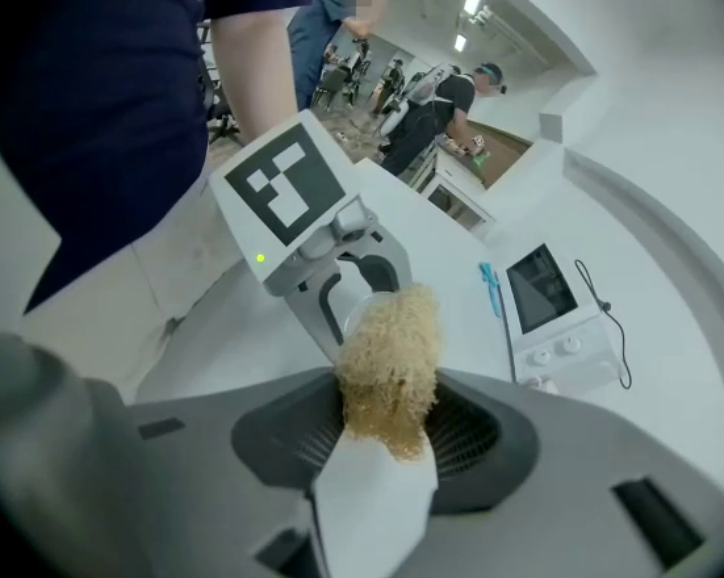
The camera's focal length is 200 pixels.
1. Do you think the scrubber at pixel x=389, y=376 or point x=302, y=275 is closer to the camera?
The scrubber at pixel x=389, y=376 is nearer.
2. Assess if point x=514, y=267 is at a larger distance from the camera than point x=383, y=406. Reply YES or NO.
YES
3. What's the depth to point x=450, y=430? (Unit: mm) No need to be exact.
About 77 mm from the camera.
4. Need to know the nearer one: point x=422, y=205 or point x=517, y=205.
Point x=422, y=205.
